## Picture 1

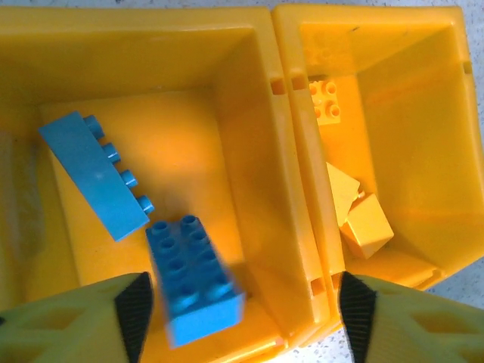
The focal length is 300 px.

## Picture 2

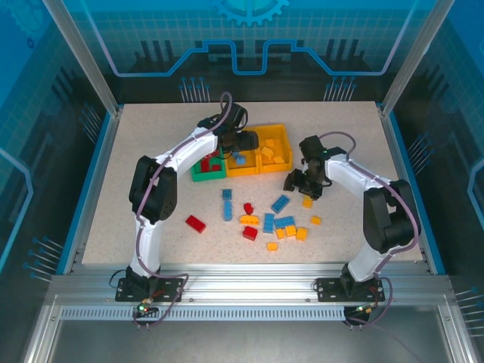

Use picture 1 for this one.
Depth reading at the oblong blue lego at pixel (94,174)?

14.0 cm

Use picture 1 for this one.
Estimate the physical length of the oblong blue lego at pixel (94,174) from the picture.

6.3 cm

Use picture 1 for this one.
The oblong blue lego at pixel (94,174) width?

2.4 cm

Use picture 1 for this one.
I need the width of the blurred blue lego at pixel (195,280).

2.9 cm

